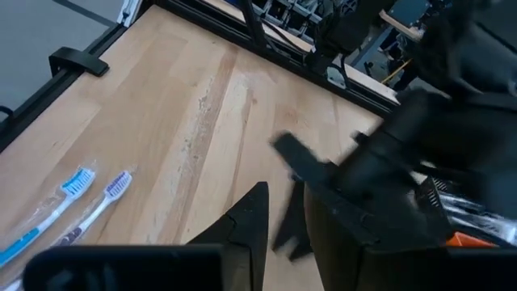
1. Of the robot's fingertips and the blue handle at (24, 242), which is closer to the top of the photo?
The robot's fingertips.
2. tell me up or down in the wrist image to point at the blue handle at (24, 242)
Down.
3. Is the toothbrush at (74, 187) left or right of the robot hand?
Left.
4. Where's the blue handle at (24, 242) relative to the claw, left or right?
Left.
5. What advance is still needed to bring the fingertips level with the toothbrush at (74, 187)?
12 cm.
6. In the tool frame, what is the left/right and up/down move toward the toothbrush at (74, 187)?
18 cm to the left / 6 cm down.
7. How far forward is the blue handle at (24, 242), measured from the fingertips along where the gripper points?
7 cm.
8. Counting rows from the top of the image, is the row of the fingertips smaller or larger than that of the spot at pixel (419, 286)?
Smaller.
